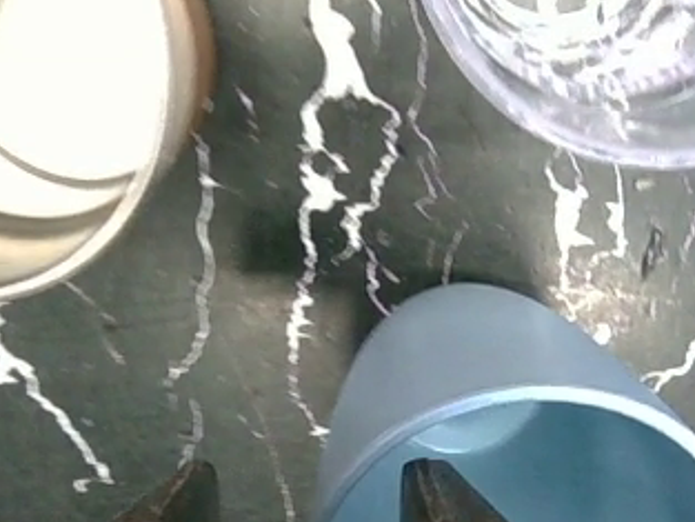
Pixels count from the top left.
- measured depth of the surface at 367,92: 22.4 centimetres
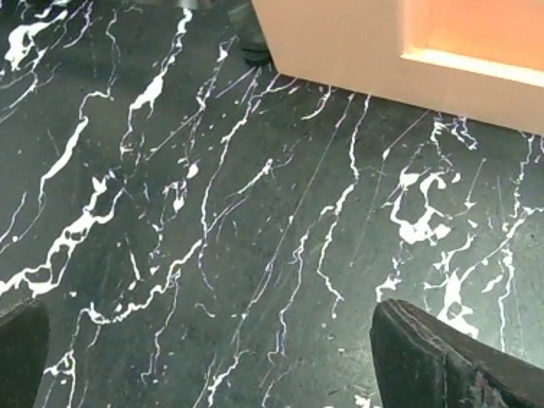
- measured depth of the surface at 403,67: 29.8 centimetres
